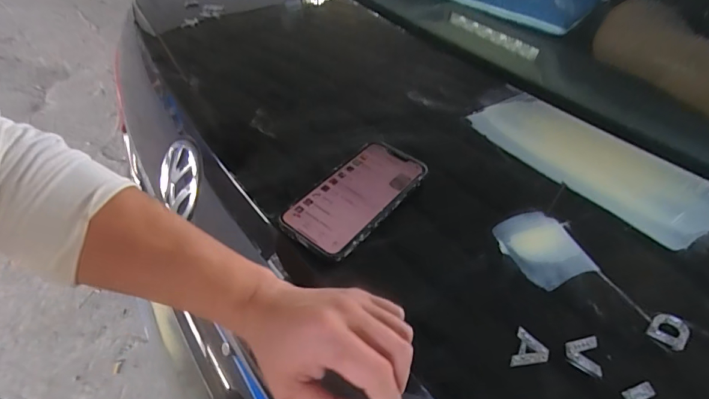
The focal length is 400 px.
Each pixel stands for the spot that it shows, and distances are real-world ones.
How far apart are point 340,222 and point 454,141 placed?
18.5 cm

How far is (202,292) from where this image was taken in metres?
0.286

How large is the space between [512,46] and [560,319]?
0.466m

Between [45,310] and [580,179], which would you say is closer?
[580,179]

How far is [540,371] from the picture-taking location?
0.285 meters

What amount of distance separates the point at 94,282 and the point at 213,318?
93mm

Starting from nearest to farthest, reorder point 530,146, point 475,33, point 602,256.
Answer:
point 602,256
point 530,146
point 475,33

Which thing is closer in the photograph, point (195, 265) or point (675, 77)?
point (195, 265)

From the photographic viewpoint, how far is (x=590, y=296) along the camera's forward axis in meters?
0.327

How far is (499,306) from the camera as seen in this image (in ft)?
1.034

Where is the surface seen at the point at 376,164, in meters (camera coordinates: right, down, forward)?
(0.022, -0.035, 0.412)

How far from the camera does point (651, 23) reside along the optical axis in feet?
2.316

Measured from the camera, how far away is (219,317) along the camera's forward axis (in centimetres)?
28.8

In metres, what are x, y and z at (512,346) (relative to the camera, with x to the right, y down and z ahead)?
(0.116, 0.108, 0.296)

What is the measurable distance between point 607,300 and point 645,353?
4.4 centimetres

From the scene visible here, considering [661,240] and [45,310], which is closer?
[661,240]

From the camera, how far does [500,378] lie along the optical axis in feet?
0.928

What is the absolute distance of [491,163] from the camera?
0.438 metres

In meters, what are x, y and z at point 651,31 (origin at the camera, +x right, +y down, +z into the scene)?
(0.518, -0.293, 0.705)

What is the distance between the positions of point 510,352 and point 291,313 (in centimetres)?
16.2

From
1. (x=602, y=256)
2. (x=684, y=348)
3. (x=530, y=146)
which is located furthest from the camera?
(x=530, y=146)

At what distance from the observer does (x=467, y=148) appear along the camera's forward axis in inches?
17.86

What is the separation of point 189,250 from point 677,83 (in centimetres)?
79.3
